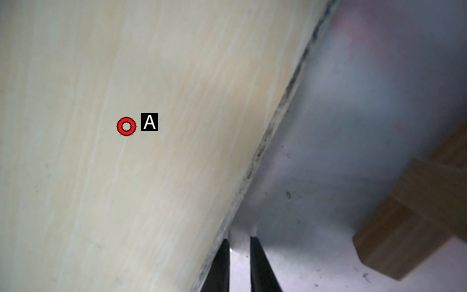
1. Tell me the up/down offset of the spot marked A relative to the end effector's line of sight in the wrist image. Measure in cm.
6.4 up
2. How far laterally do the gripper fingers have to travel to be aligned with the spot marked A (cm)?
5.0 to the left
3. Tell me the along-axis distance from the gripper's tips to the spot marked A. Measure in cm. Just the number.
0.8
